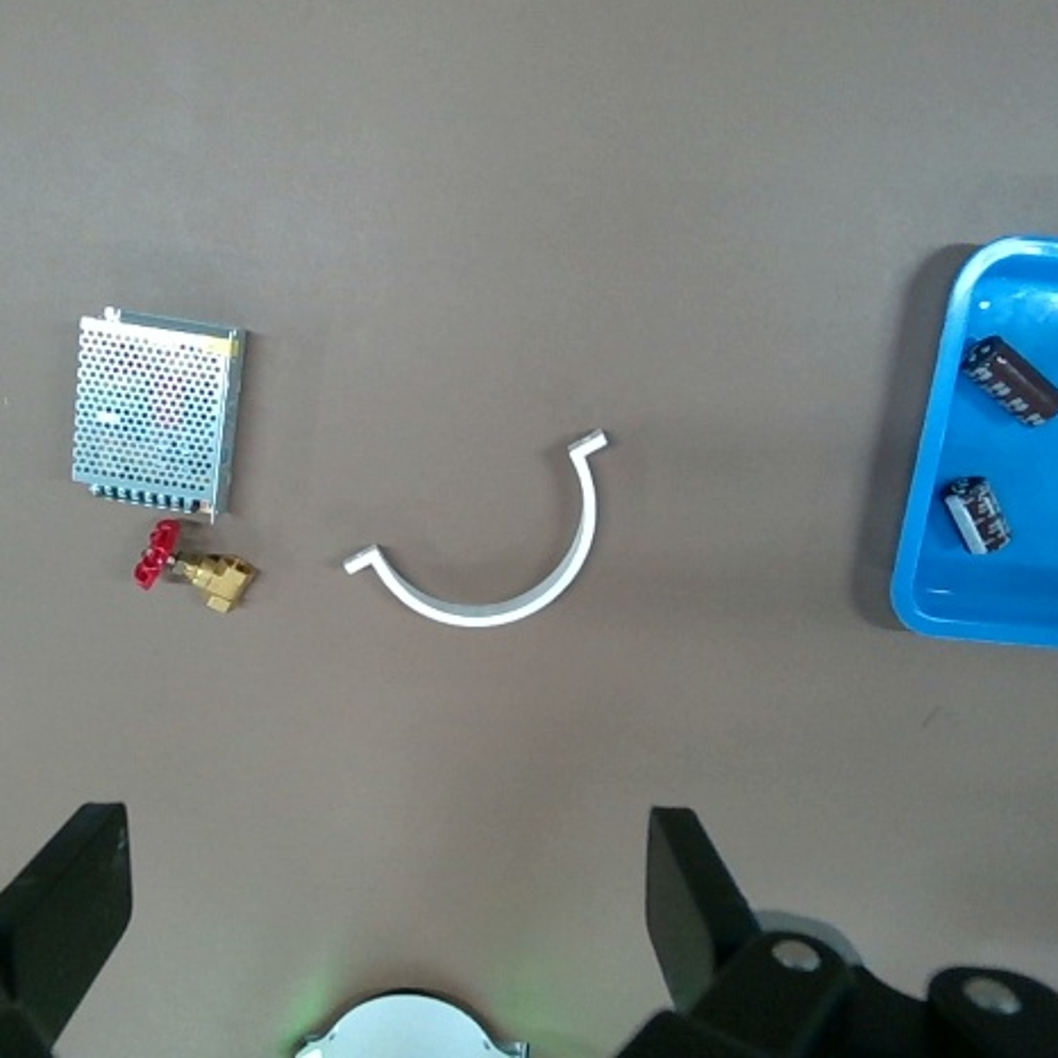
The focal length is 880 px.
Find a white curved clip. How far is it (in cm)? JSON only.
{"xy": [523, 605], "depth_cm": 61.3}
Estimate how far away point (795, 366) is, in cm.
59.0
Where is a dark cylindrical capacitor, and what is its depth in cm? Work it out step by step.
Position in the image: (1009, 378)
Opposite edges: (975, 348), (1053, 417)
Apparent size = sqrt((1053 - 975)^2 + (417 - 348)^2) = 104 px
Actual size: about 6.7 cm
Distance from the camera = focal length * actual size / apparent size = 880 * 6.7 / 104 = 56.7 cm
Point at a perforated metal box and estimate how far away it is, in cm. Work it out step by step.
Position in the image: (160, 378)
Opposite edges: (143, 504), (164, 319)
Apparent size = sqrt((164 - 143)^2 + (504 - 319)^2) = 186 px
Actual size: about 12.8 cm
Distance from the camera = focal length * actual size / apparent size = 880 * 12.8 / 186 = 60.6 cm
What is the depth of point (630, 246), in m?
0.58
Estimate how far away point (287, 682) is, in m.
0.66
